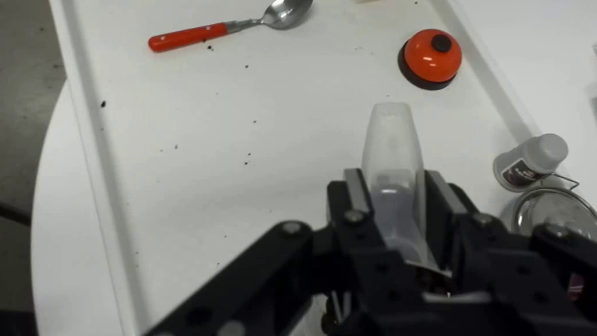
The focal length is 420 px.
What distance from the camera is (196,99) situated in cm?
44.9

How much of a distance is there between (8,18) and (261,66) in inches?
50.88

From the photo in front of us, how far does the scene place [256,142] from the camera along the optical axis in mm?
438

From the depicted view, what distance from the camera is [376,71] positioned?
486 mm

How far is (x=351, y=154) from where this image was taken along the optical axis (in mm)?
443

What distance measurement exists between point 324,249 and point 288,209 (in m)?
0.29

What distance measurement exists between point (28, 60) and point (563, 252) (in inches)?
60.31

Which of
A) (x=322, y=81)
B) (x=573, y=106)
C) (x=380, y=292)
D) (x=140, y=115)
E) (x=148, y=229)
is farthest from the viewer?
(x=573, y=106)

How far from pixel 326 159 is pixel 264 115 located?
0.08 m

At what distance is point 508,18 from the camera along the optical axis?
0.55 metres

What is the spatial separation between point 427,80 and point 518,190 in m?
0.15

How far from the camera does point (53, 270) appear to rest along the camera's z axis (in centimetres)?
38.2

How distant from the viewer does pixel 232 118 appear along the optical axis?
445mm

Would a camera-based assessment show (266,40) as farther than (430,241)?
Yes

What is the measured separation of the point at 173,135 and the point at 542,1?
0.52 meters

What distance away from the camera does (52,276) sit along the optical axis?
381 millimetres

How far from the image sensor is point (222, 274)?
105 millimetres

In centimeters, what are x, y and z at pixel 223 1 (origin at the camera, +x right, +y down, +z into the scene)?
(-8.7, -19.6, 49.4)

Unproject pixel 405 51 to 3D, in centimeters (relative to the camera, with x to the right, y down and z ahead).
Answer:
(12.2, -13.3, 47.2)

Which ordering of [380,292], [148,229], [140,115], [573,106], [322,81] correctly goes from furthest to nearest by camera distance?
1. [573,106]
2. [322,81]
3. [140,115]
4. [148,229]
5. [380,292]

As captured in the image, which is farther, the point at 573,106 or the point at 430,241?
the point at 573,106

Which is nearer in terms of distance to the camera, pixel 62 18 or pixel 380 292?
pixel 380 292

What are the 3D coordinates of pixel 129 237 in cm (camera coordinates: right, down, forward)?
(-15.2, 6.2, 39.1)
